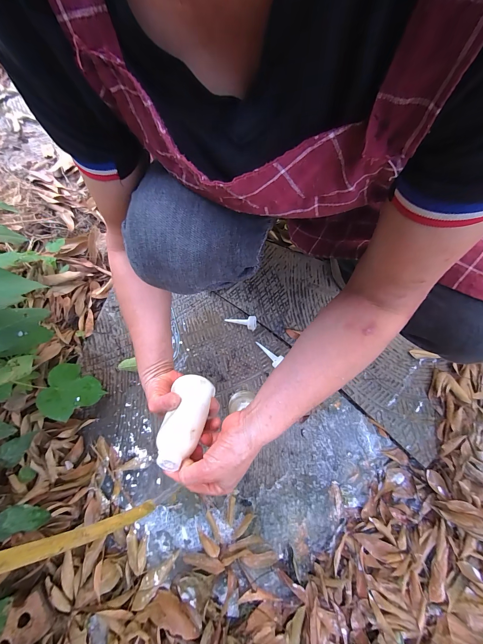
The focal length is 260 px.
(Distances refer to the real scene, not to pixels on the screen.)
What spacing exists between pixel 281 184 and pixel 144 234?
0.12 metres

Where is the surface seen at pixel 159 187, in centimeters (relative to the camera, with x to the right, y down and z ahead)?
(-7.0, -11.5, 22.3)

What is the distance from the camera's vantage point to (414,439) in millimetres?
544

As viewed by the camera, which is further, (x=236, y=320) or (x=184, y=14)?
(x=236, y=320)

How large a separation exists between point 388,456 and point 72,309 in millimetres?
748

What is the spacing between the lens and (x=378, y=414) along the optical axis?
1.816 ft

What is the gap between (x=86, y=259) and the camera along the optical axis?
0.60m

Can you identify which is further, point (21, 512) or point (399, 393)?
point (399, 393)

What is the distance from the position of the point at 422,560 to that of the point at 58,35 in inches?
33.30

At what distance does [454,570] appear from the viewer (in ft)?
1.59

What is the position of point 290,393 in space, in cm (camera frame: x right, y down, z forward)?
(5.3, 7.7, 28.0)

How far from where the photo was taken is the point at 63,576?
46.3 centimetres

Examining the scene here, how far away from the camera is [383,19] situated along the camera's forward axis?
0.11 metres

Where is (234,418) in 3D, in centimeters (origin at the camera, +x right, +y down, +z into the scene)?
(-0.8, 11.2, 30.1)

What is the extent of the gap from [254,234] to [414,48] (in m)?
0.18

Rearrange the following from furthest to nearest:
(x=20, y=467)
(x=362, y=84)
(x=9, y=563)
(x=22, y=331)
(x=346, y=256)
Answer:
(x=20, y=467)
(x=22, y=331)
(x=346, y=256)
(x=9, y=563)
(x=362, y=84)

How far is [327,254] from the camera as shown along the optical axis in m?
0.36

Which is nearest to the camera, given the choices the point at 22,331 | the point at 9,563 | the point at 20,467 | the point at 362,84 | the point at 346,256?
the point at 362,84

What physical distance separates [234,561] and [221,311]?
0.49 meters

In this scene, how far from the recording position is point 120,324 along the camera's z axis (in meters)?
0.59

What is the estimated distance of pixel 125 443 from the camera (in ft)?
1.78

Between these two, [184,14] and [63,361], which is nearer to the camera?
[184,14]

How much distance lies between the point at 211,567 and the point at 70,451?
1.150 ft
